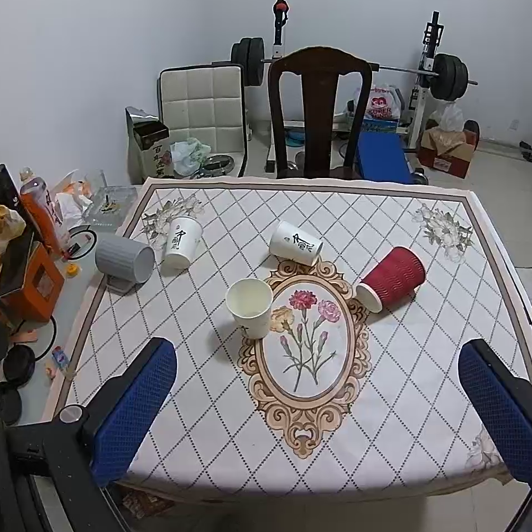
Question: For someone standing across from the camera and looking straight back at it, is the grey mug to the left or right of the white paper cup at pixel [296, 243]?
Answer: right

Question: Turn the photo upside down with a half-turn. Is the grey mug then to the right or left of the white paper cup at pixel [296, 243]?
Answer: right

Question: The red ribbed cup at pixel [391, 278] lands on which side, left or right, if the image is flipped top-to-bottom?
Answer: right

